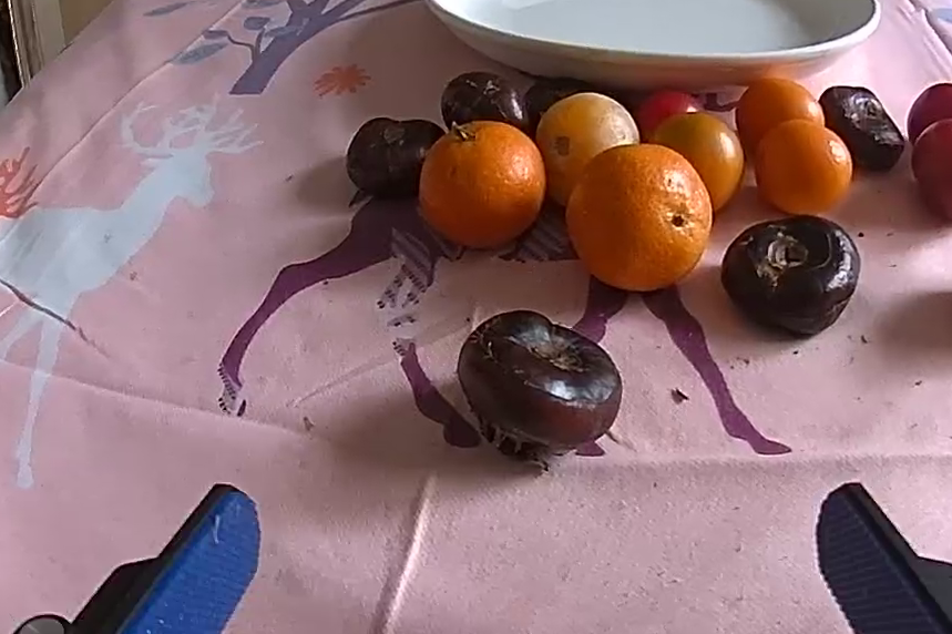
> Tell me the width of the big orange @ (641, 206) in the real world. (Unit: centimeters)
4.5 cm
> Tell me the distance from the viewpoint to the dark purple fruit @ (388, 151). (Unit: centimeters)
26.1 cm
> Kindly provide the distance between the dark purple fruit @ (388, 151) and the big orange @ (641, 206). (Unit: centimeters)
11.4 cm
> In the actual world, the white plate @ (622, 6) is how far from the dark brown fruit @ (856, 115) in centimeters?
18.2 cm
